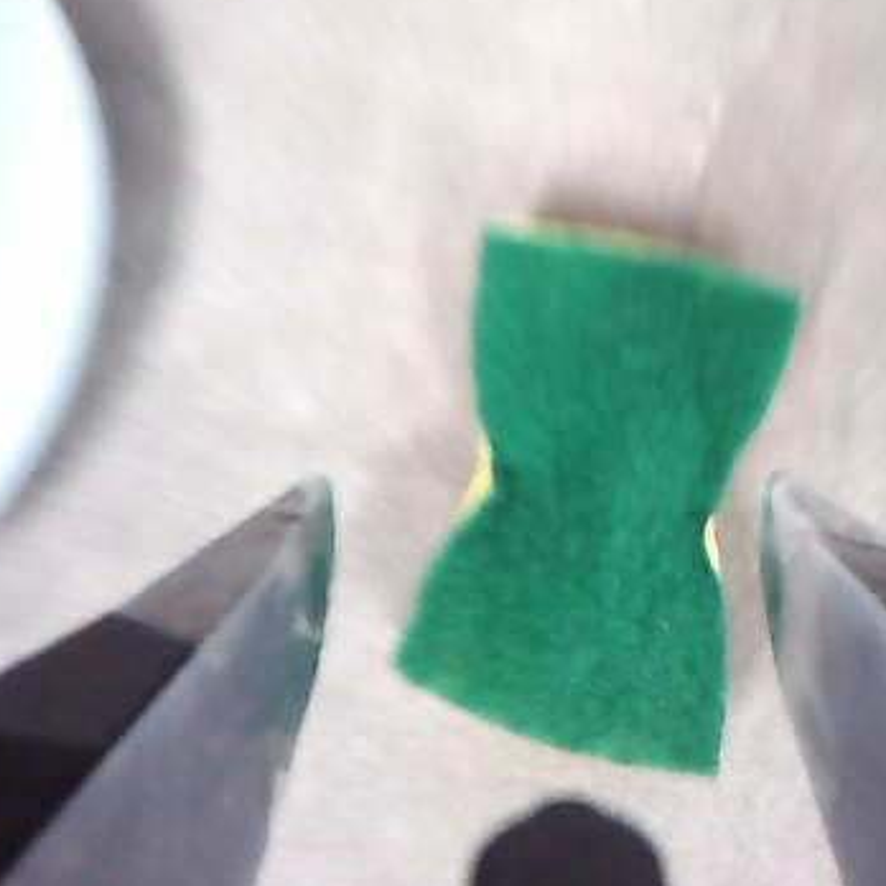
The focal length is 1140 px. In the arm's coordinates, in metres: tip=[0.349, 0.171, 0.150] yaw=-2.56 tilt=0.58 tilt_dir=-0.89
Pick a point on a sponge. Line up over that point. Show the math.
Sponge: pixel (627, 357)
Where the gripper would land: (584, 546)
Error right in the image ≈ 0.008 m
Error up in the image ≈ 0.036 m
Image right, in the arm's axes = (cos(yaw), sin(yaw)) = (cos(-2.56), sin(-2.56)) = (-0.836, -0.549)
Image up, in the arm's axes = (-sin(yaw), cos(yaw)) = (0.549, -0.836)
Move = error right · image right + error up · image up = 0.008 · (-0.836, -0.549) + 0.036 · (0.549, -0.836) = (0.013, -0.034) m
Goal = tip + move = (0.349, 0.171) + (0.013, -0.034) = (0.362, 0.137) m
Distance to move = √(0.013² + (-0.034)²) = 0.036 m
Lined up before moving (within 0.02 m)? 0.036 ≥ 0.02, so no
